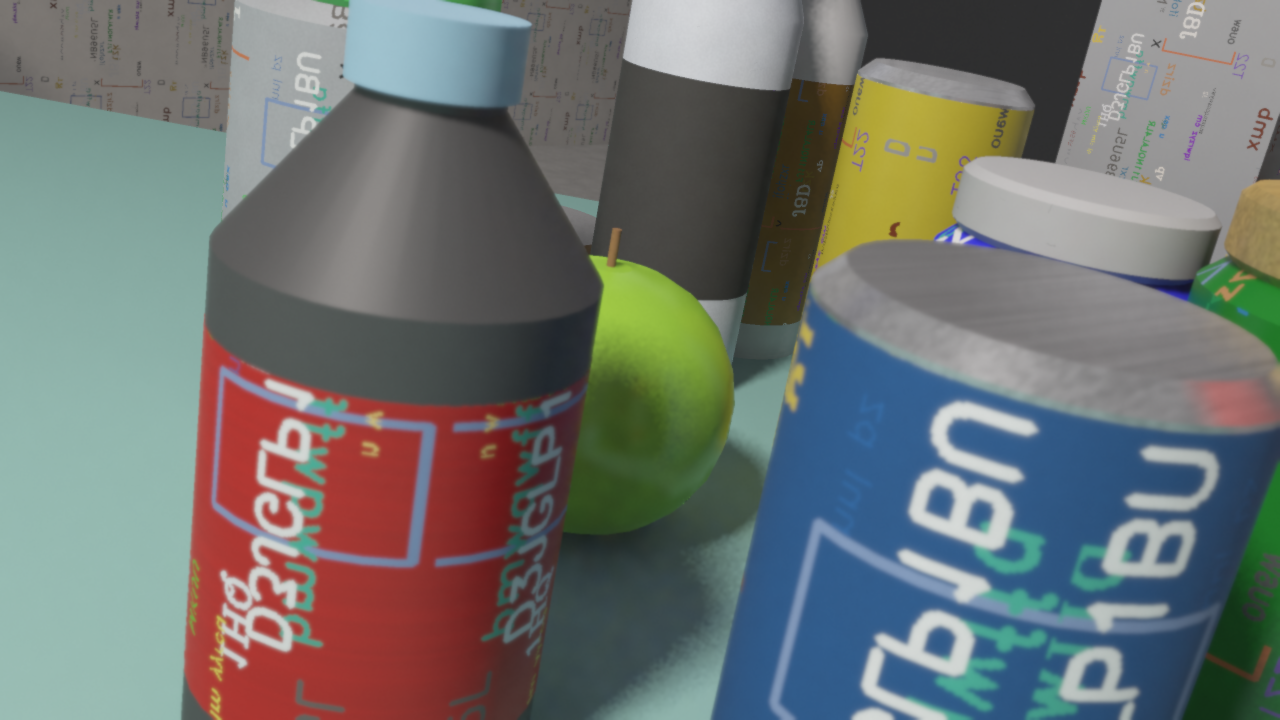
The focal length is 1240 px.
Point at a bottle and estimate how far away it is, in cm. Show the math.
Position in the image: (390, 396)
Endpoints: (202, 353), (588, 376)
Apparent size = sqrt((588 - 202)^2 + (376 - 353)^2) = 387 px
True size: about 6.5 cm
Depth = focal length * true size / apparent size = 1240 * 6.5 / 387 = 20.8 cm
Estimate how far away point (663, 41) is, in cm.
41.2
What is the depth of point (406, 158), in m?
0.197
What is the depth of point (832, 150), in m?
0.496
